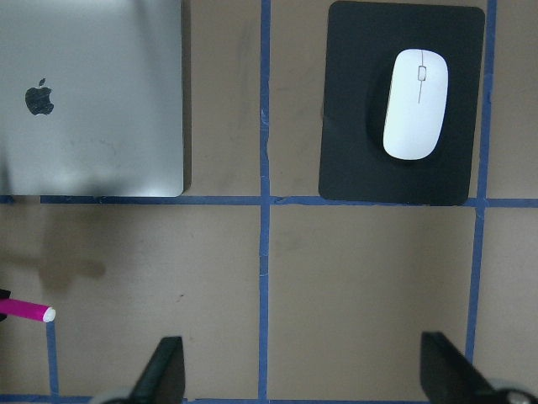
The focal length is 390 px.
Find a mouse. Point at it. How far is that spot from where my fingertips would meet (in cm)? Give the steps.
Where the fingertips would meet: pixel (299, 342), depth ≈ 16.0 cm
Mouse: pixel (419, 83), depth ≈ 39.4 cm
Ahead = object depth − fingertip depth = 39.4 − 16.0 = 23.4 cm
Right of the fingertips ≈ 13.8 cm
Down from the fingertips ≈ -17.7 cm
Distance = √(ahead² + right² + down²) = √(23.4² + 13.8² + (-17.7)²) = 32.4 cm
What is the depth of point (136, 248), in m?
0.441
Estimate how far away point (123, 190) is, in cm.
42.5
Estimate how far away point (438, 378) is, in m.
0.130
